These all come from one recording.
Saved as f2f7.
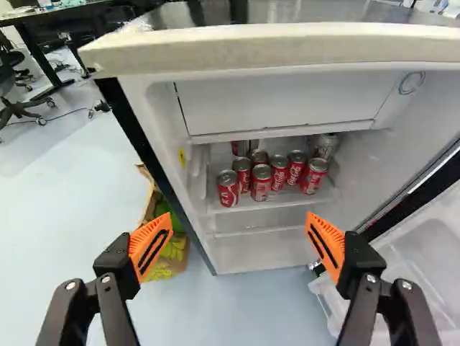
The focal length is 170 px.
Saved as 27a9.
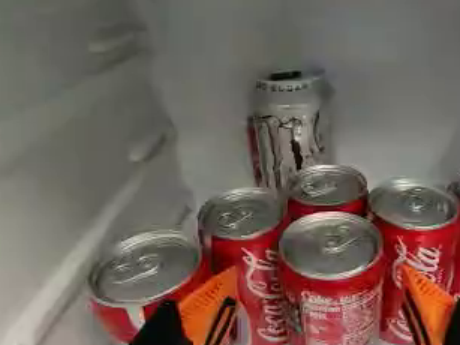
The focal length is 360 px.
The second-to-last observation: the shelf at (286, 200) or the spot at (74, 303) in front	The spot at (74, 303).
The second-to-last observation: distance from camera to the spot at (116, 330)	7.9 centimeters.
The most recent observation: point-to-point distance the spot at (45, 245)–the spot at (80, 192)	4.4 centimeters.
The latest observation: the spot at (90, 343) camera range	24.4 centimeters.
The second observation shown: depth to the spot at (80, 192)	25.8 centimeters.
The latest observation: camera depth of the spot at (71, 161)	25.4 centimeters.
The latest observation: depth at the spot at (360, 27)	34.6 centimeters.
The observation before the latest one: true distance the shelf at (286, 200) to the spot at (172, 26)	45.0 centimeters.
